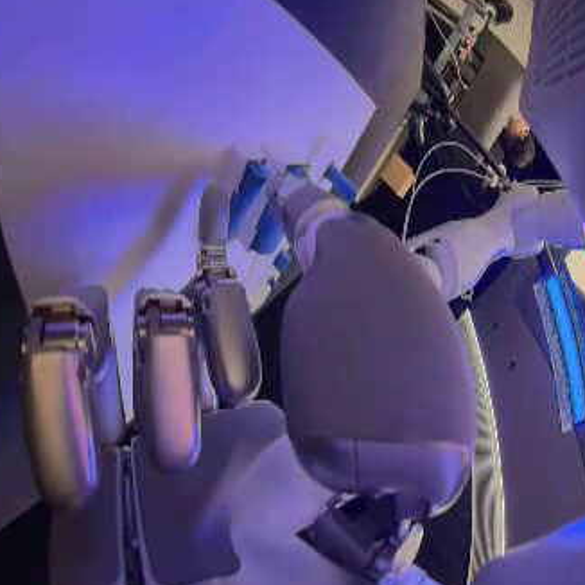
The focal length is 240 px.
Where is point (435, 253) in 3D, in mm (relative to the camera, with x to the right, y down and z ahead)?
(257, -50, 398)

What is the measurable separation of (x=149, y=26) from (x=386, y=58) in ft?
0.95

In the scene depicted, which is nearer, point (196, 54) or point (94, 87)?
point (94, 87)

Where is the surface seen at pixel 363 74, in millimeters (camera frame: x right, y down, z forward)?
(80, -176, 205)

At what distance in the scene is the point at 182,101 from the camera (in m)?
0.08

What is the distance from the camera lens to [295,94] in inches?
5.37

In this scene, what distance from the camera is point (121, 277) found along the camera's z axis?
108 mm

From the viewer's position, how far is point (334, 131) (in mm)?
232

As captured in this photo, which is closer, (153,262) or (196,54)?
(196,54)

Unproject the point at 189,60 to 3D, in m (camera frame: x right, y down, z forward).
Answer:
(-0.036, -0.070, 0.068)

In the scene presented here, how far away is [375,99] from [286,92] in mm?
231

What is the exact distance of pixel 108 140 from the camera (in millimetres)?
61

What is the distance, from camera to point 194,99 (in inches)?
3.22

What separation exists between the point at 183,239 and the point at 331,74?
148 millimetres

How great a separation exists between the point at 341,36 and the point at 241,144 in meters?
0.10

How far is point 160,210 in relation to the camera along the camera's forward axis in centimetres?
10.6

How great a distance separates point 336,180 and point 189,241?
184 mm

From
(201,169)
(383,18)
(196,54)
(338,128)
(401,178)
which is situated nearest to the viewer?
(196,54)

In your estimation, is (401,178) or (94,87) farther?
(401,178)

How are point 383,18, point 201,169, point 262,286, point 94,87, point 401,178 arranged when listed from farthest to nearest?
1. point 401,178
2. point 262,286
3. point 383,18
4. point 201,169
5. point 94,87

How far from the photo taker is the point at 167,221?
4.59 inches

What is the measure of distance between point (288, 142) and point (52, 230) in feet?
0.52

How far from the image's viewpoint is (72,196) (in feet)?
0.20
